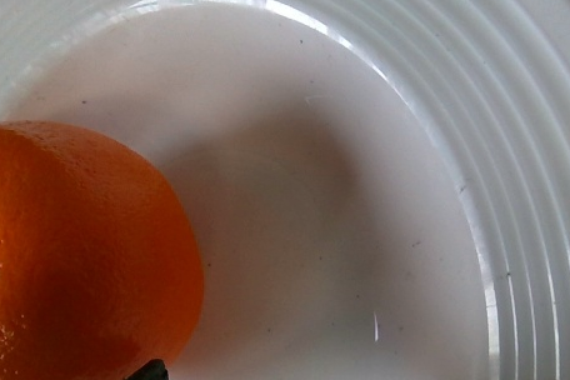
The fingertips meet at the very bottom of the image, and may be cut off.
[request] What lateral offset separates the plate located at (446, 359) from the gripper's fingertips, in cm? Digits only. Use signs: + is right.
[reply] +1.5
